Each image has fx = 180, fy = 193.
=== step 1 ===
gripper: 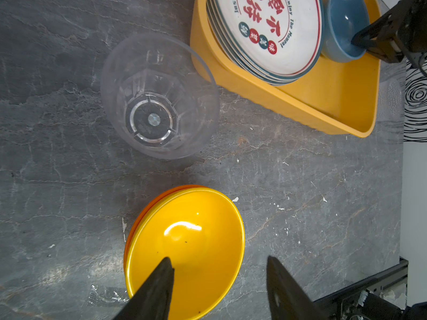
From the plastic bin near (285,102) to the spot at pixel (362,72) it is 0.256 meters.
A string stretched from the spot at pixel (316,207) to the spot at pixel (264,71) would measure 0.269 meters.
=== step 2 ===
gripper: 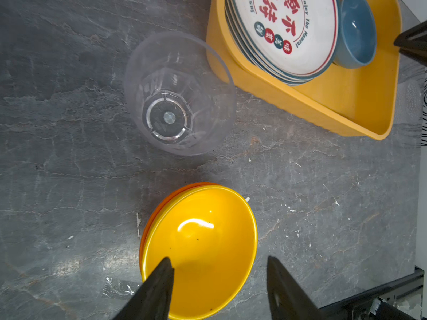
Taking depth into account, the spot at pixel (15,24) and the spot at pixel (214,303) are 0.294 meters apart.
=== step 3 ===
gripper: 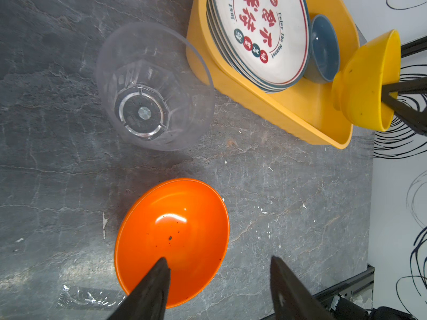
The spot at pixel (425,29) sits 0.552 meters from the camera.
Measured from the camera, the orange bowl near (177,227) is 0.220 meters away.
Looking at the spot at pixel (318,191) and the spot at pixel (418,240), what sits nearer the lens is the spot at pixel (318,191).
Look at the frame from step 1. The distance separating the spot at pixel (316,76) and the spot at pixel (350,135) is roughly 0.170 meters.
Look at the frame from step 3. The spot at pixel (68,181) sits 0.173 meters from the camera.
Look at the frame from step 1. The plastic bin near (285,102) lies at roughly 0.212 meters from the camera.
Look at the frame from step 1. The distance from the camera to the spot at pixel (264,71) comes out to 0.228 meters.
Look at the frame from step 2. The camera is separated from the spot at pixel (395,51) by 0.311 meters.
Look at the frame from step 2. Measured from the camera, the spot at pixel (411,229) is 0.498 meters away.
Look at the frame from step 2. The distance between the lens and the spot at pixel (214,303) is 0.168 meters.
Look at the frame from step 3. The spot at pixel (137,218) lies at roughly 0.172 meters from the camera.
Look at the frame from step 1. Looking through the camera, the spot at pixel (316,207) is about 0.348 meters away.
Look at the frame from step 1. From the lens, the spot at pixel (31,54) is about 0.168 meters away.
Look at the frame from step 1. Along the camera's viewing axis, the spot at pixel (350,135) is 0.408 meters out.
